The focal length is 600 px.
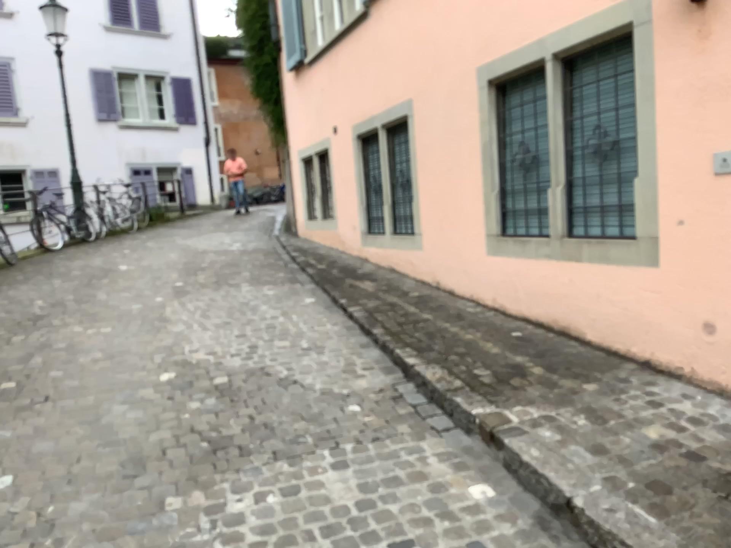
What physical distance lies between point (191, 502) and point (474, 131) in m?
3.37

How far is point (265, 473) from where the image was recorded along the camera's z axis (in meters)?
2.55

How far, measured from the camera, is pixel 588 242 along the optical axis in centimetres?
363

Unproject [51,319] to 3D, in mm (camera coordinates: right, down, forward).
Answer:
(-2574, 380, 4992)

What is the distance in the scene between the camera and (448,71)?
16.0 ft

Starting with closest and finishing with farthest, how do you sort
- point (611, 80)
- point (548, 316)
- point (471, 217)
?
point (611, 80)
point (548, 316)
point (471, 217)

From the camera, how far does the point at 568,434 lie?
257cm

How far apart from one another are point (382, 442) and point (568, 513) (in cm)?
89

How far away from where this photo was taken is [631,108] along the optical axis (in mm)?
3215

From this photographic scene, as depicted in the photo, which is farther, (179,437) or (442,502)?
(179,437)

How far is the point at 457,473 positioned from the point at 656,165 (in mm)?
1863

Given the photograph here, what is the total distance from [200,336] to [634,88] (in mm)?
3259

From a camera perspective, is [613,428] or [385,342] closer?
[613,428]

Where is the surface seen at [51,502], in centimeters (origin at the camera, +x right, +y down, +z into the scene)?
(-122, 90, 237)

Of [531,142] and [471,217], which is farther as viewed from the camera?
[471,217]

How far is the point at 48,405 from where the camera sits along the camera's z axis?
3.27m

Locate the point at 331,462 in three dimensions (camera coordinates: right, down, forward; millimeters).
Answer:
(-123, 827, 2625)

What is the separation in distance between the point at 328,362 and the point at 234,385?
2.07 ft

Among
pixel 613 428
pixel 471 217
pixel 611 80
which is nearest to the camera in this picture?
pixel 613 428

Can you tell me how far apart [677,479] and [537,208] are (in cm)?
227

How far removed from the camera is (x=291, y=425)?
2988 mm

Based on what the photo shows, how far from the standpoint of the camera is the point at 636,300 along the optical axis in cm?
329

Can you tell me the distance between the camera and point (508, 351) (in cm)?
363
